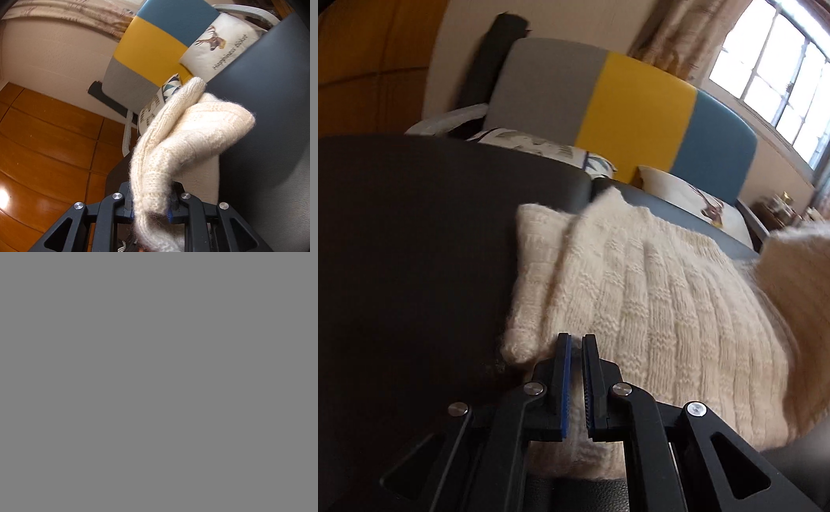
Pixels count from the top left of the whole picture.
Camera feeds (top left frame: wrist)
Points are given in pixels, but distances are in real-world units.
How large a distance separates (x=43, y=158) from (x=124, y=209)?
1.420m

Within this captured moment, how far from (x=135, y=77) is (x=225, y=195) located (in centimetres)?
93.9

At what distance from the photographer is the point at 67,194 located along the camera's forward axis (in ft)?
2.872

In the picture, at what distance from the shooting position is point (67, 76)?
1.117 meters

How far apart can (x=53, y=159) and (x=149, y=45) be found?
1.348 m

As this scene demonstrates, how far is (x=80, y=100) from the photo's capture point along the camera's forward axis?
1.403 m

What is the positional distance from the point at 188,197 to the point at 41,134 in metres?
1.573

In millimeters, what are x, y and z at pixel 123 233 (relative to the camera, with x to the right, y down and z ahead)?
(-156, 530, 452)

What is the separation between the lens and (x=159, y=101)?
819 millimetres

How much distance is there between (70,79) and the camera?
1.155 m

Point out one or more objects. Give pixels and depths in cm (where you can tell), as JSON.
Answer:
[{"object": "bench", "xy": [277, 117]}, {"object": "white deer-print cushion", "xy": [219, 43], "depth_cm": 47.3}, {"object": "sweater", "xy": [174, 142]}]

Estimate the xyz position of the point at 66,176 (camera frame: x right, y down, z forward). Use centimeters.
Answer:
(-88.9, 47.8, 96.9)

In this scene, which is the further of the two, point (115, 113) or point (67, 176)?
point (115, 113)

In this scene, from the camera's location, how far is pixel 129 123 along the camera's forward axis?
1.104 m

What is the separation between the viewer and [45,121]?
3.578 ft

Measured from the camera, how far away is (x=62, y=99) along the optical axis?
1.346m
